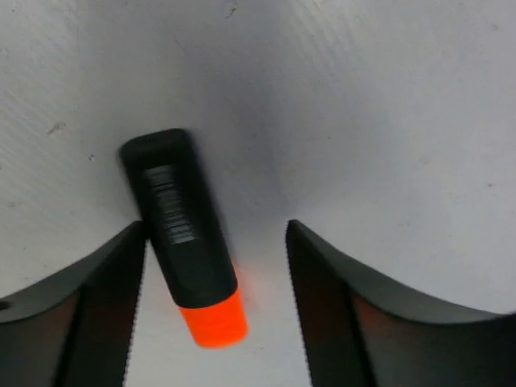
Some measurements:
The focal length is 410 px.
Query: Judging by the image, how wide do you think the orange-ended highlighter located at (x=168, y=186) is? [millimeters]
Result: Approx. 25 mm.
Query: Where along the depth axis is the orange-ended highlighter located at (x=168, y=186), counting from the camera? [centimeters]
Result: Approx. 13.2 cm.
